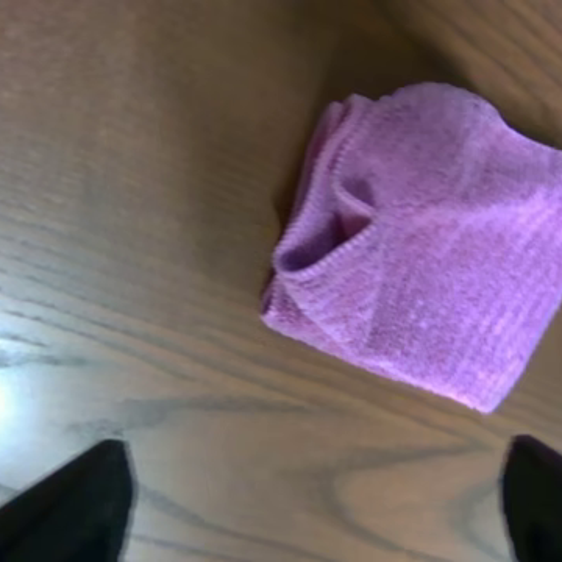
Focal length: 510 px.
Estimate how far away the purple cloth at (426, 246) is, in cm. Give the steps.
Physical size ≈ 12.6 cm
Endpoints: (373, 371), (488, 105)
Apparent size = √((488 - 373)² + (371 - 105)²) = 290 px
Distance from the camera = focal length · physical size / apparent size = 510 · 12.6 / 290 = 22.2 cm
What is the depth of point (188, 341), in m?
0.232
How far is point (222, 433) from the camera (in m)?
0.244
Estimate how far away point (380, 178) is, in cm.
20.6
